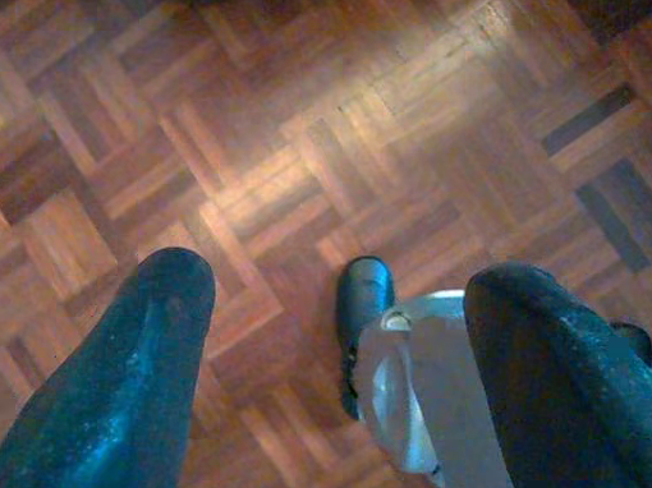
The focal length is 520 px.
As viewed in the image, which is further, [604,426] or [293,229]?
[293,229]

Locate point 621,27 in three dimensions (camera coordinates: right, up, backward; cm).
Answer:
(35.9, 26.3, -64.7)

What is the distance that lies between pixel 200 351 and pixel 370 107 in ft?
1.946

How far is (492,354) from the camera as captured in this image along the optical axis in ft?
0.311

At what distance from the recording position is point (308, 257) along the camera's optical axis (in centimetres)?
64.8

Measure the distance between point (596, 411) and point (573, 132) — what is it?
66.4 cm

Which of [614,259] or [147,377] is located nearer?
[147,377]

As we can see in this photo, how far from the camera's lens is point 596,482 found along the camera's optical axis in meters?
0.063

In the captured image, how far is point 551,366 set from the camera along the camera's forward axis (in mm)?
72

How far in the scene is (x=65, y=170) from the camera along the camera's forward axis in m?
0.661

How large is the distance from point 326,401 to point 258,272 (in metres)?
0.181

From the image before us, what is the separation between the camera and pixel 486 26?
0.651 meters

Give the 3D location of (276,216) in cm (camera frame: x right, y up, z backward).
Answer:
(-6.3, 3.4, -65.0)

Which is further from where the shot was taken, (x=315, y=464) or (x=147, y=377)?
(x=315, y=464)

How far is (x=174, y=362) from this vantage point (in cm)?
7.2

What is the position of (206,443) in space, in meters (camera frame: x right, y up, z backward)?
(-0.153, -0.255, -0.647)

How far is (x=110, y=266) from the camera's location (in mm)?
655

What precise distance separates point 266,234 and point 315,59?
22.7 centimetres

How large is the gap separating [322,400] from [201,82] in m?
0.428

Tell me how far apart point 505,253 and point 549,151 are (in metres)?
0.137

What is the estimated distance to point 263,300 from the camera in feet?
2.128
